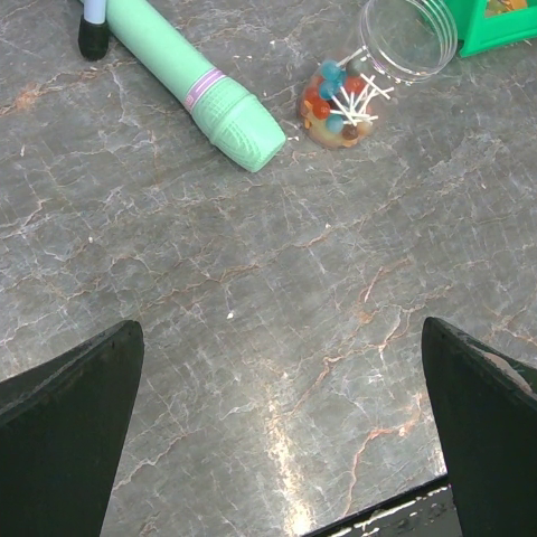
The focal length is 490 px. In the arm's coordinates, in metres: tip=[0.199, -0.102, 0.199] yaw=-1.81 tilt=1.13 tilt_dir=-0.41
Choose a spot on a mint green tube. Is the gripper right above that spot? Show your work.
Mint green tube: pixel (237, 123)
Going straight down, the gripper lands at: (189, 355)
Gap right in the picture ≈ 0.021 m
Gap up in the picture ≈ 0.152 m
Picture right, in the arm's axes = (cos(yaw), sin(yaw)) = (cos(-1.81), sin(-1.81)) = (-0.237, -0.972)
Picture up, in the arm's axes = (-sin(yaw), cos(yaw)) = (0.972, -0.237)
Move = gap right × picture right + gap up × picture up = 0.021 × (-0.237, -0.972) + 0.152 × (0.972, -0.237) = (0.143, -0.056) m
New position = tip + move = (0.199, -0.102) + (0.143, -0.056) = (0.342, -0.158) m
Distance to move = √(0.143² + (-0.056)²) = 0.154 m
Lined up (within 0.02 m)? 0.154 ≥ 0.02, so no
